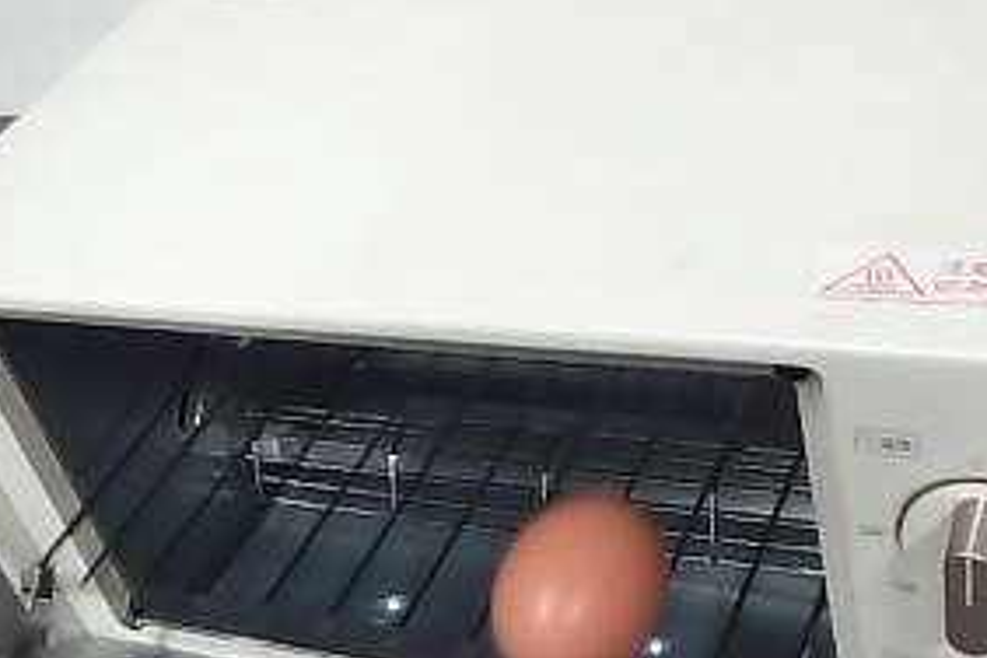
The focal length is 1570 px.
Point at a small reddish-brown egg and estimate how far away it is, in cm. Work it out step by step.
Pixel: (579, 589)
Edges: (491, 591), (666, 591)
Apparent span = 666 - 491 = 175 px
Actual span ≈ 5.0 cm
Depth = focal length * actual span / apparent span = 1570 * 5.0 / 175 = 44.9 cm
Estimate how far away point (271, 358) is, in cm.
61.7
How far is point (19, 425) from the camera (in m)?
0.503
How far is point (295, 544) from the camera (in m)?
0.613
